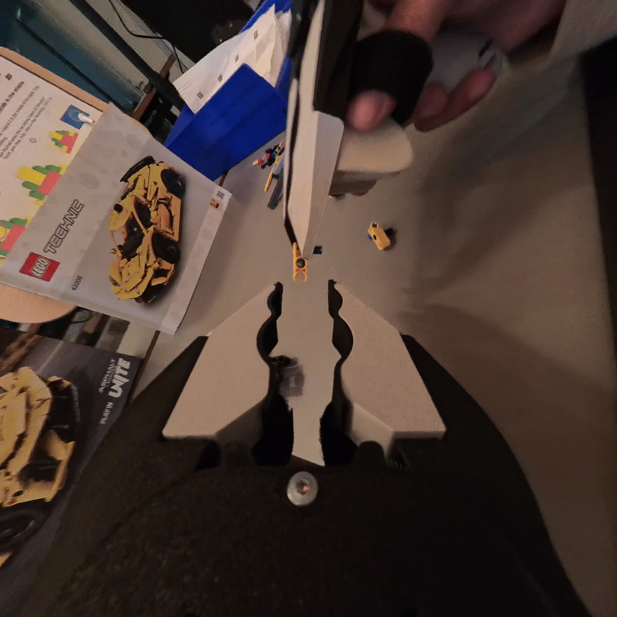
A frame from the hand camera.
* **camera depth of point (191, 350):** 8.7 centimeters.
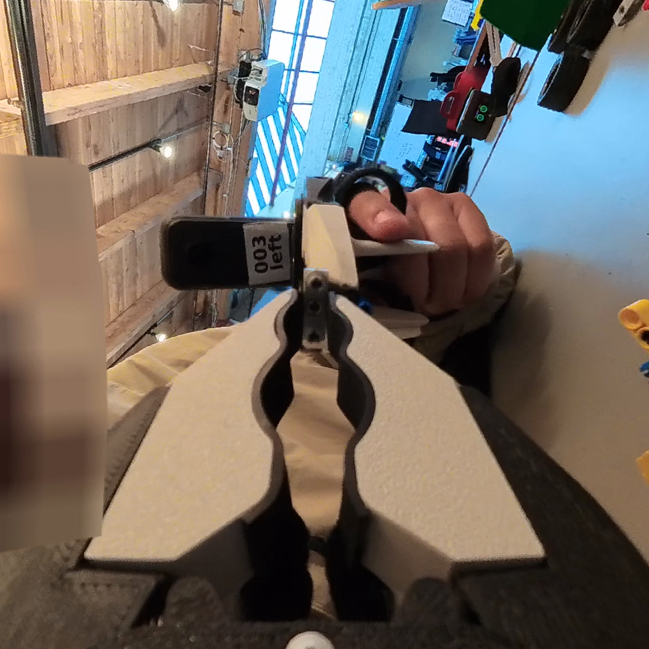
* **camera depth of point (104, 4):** 353.6 centimeters.
